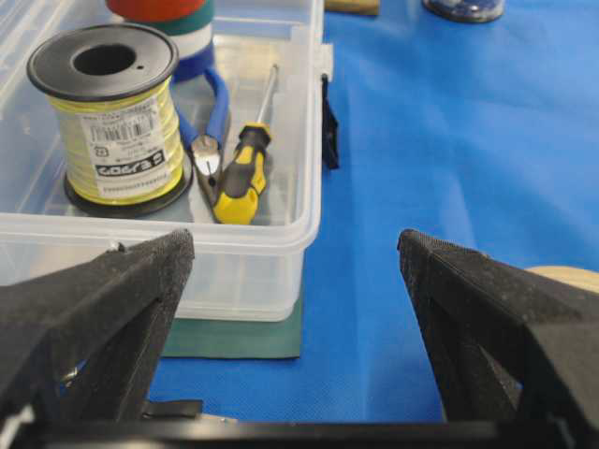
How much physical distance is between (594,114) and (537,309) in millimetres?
431

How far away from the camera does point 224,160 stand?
1.310ft

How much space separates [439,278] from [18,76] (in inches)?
11.98

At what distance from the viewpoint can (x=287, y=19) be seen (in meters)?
0.53

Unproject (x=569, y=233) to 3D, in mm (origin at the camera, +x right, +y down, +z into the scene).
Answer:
(176, 8, 372)

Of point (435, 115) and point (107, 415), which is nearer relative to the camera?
point (107, 415)

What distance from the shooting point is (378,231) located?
0.37 m

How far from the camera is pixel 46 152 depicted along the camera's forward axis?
1.239ft

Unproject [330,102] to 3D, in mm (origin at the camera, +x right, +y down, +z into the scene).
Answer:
(33, -92, 464)

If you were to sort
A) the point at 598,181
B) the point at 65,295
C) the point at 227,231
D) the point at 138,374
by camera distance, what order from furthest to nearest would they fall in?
the point at 598,181 → the point at 227,231 → the point at 138,374 → the point at 65,295

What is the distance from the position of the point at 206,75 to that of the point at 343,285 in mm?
223

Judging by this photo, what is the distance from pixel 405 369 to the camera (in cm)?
29.9

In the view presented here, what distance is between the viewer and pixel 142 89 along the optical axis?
31.0 cm

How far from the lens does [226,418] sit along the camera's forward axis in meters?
0.28

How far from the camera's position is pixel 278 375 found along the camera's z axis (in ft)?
0.96

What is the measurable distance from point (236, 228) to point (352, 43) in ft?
1.07

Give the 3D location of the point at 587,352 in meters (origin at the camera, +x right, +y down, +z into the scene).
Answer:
(0.044, 0.020, 0.088)

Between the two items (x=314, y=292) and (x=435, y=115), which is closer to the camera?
(x=314, y=292)

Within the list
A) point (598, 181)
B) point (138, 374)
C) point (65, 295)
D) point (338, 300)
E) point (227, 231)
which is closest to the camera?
point (65, 295)

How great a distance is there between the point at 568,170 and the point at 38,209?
1.160 feet

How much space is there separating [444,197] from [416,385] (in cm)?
14.3

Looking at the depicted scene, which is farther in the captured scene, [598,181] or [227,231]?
[598,181]

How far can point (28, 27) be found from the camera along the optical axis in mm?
385
